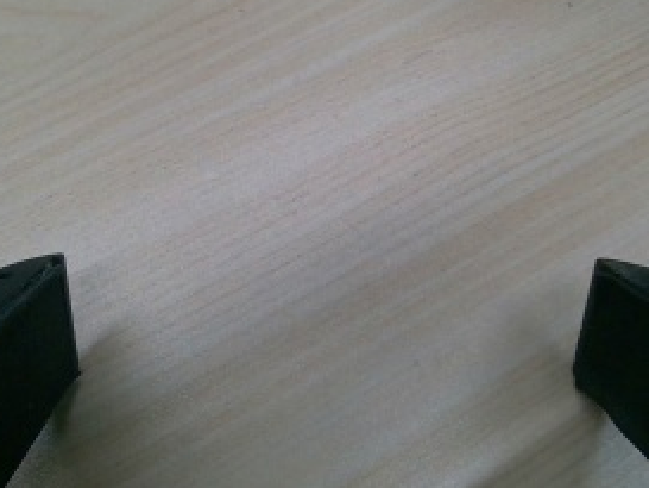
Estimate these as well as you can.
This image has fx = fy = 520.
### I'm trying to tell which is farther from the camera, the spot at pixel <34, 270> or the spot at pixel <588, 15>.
the spot at pixel <588, 15>

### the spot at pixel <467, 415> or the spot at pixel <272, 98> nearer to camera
the spot at pixel <467, 415>

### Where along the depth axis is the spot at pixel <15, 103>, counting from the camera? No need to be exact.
12cm

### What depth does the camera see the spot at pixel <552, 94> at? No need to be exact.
13cm

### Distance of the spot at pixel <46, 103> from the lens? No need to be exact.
12cm

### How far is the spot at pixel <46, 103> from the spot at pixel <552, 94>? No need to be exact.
13cm

